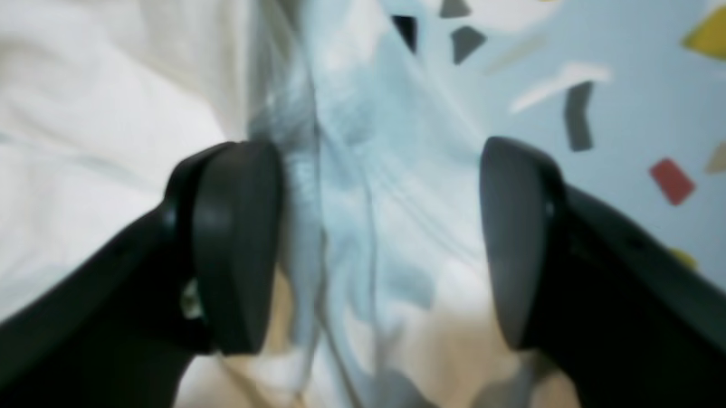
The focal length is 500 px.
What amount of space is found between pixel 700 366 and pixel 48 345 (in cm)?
7.7

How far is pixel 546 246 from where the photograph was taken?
8.2 centimetres

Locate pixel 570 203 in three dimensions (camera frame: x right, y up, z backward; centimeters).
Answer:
(3.5, 0.0, -8.3)

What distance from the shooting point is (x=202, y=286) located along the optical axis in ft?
0.278

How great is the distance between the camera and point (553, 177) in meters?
0.084

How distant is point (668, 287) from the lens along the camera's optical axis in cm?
6.5

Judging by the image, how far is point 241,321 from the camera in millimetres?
90

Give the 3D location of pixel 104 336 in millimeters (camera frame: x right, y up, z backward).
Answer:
(-35, -18, -69)

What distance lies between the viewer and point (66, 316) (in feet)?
0.215

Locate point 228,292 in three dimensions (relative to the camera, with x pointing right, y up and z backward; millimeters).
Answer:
(-23, -15, -86)

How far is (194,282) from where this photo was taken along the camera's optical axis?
87 mm

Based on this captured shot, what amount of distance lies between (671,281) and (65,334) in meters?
0.078

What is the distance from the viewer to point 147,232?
82mm

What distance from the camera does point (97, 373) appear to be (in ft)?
0.223
